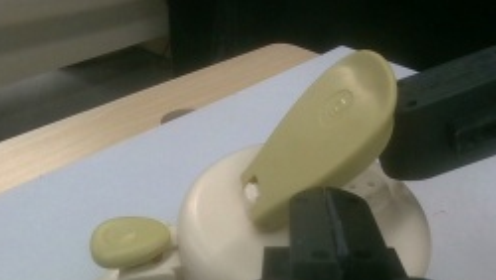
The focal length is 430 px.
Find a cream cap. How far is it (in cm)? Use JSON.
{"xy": [229, 229], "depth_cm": 10.8}
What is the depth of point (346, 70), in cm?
10.9
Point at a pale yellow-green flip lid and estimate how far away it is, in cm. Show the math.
Position in the image: (328, 130)
Edges: (250, 215), (393, 71)
Span in the image = √((393 - 250)² + (215 - 71)²) = 203 px
Physical span ≈ 5.2 cm
Depth = focal length × physical span / span in the image = 430 × 5.2 / 203 = 11.0 cm
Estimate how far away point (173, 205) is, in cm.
29.8
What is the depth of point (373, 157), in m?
0.102
